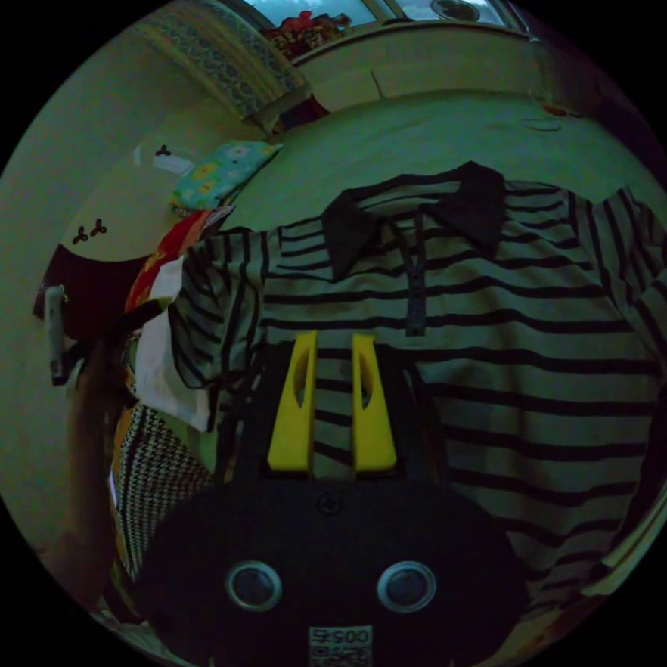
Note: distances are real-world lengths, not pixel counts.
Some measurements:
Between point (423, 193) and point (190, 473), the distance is one thousand one hundred seventy-seven millimetres.
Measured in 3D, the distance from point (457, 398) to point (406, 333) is eighty-eight millimetres.
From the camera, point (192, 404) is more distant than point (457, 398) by two hundred eleven millimetres.
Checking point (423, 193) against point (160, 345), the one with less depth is point (423, 193).
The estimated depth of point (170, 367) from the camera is four hundred eleven millimetres.
